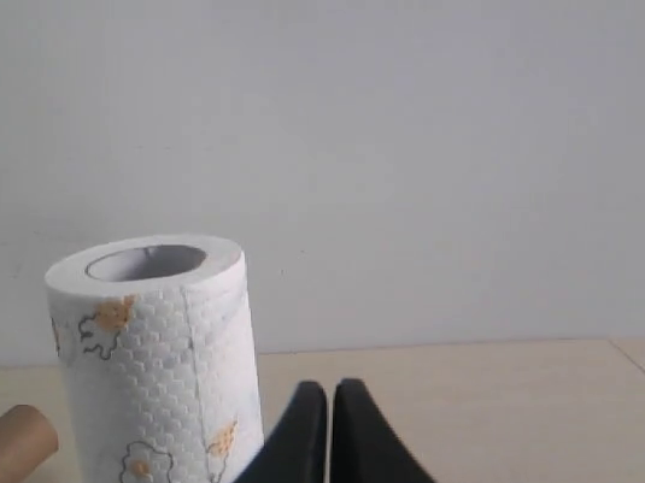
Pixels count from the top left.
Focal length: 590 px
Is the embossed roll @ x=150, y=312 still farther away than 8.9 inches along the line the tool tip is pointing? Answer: nope
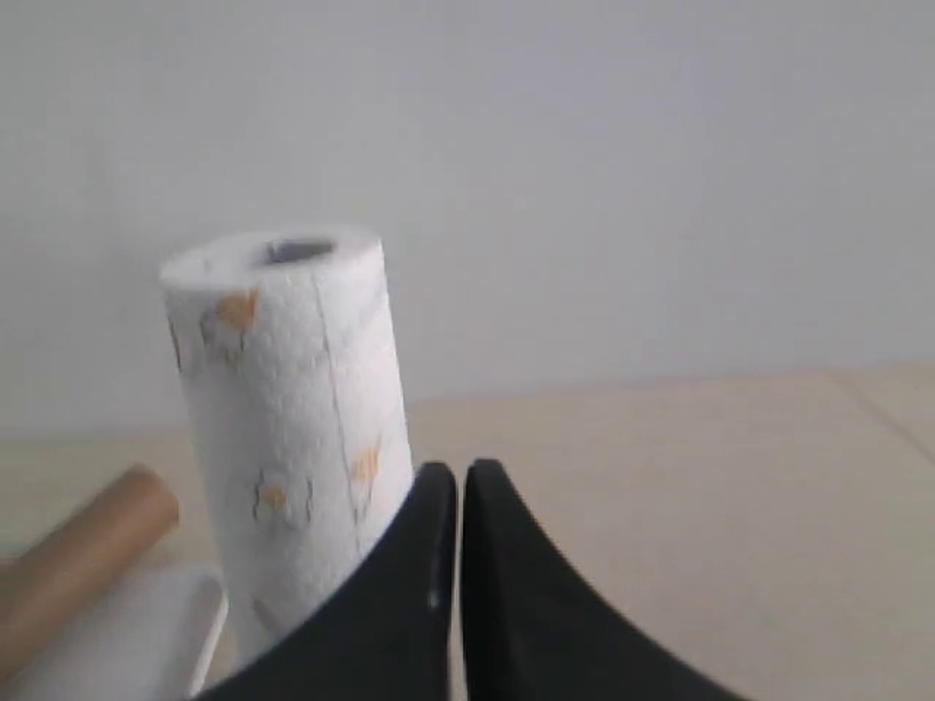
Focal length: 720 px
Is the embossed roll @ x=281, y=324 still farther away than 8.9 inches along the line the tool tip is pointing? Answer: nope
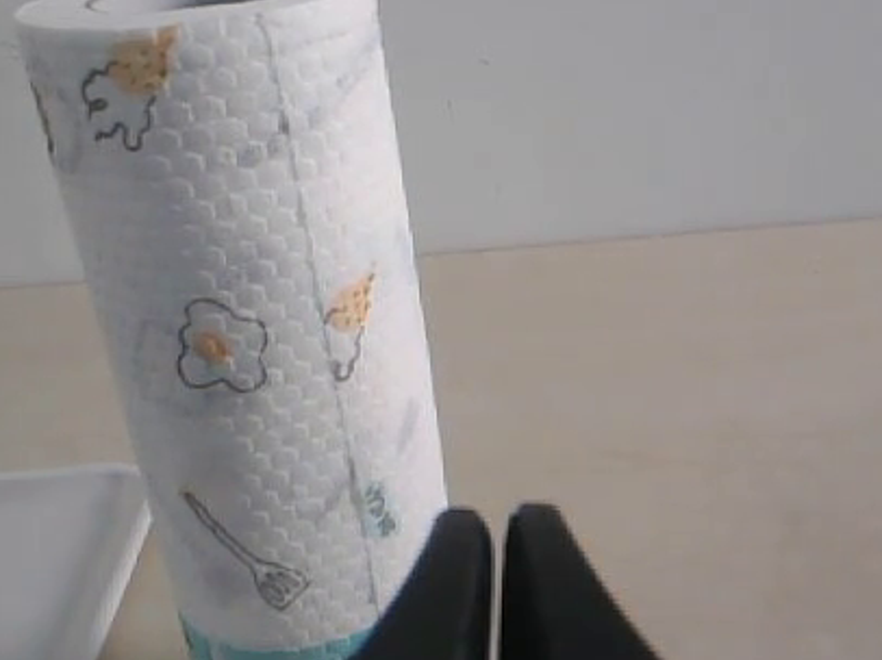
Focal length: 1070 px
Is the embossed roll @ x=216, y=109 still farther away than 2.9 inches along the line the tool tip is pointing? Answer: yep
